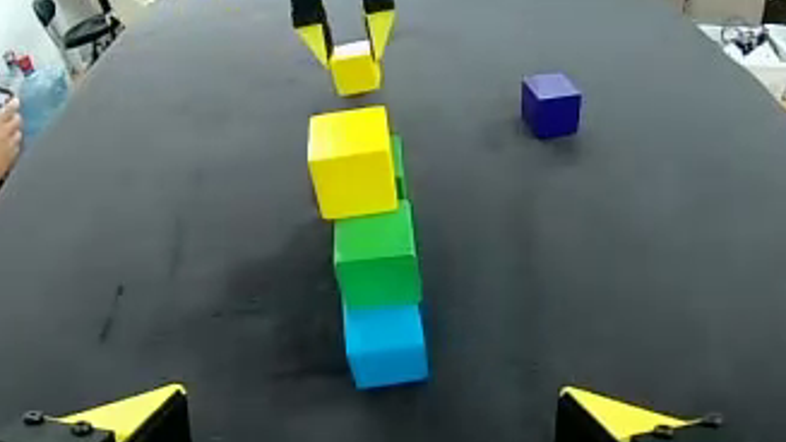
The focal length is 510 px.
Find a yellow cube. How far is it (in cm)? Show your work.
Position in the image: (349, 140)
Opposite edges: (343, 111), (358, 215)
Size in the image = sqrt((358 - 343)^2 + (215 - 111)^2) = 105 px
Real size ≈ 4.2 cm
Depth = focal length * real size / size in the image = 510 * 4.2 / 105 = 20.4 cm
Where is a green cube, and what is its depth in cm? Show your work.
Position in the image: (376, 265)
Opposite edges: (370, 216), (382, 307)
Size in the image = sqrt((382 - 370)^2 + (307 - 216)^2) = 92 px
Real size ≈ 3.6 cm
Depth = focal length * real size / size in the image = 510 * 3.6 / 92 = 20.0 cm
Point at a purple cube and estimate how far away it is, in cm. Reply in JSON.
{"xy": [551, 102], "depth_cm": 29.7}
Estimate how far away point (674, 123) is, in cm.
31.0
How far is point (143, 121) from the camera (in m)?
0.413
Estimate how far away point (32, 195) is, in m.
0.357
